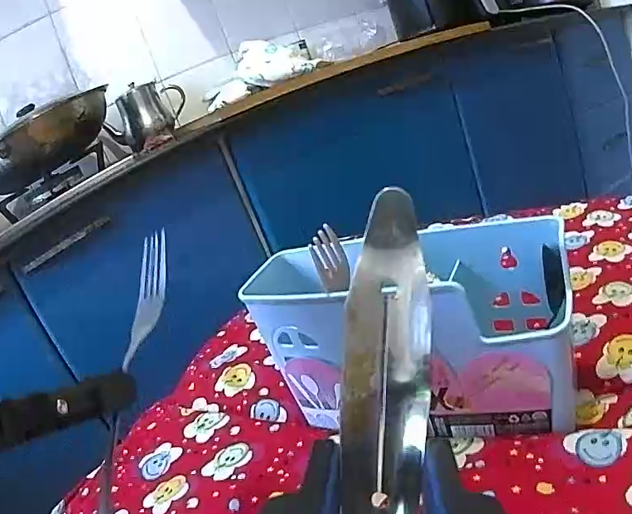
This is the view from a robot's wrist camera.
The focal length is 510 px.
Checking the surface at [462, 228] against the surface at [621, 497], the farther from the camera turns out to be the surface at [462, 228].
Looking through the camera, the surface at [402, 20] is about 48.8 in away.
The camera's distance to the surface at [323, 158] comes out to 33.8 in.
The camera is separated from the surface at [461, 87] by 38.1 in.
Of the surface at [610, 325] and the surface at [619, 167], the one farther from the camera is the surface at [619, 167].
The surface at [323, 158] and the surface at [619, 167] sit about 37.5 in from each other.
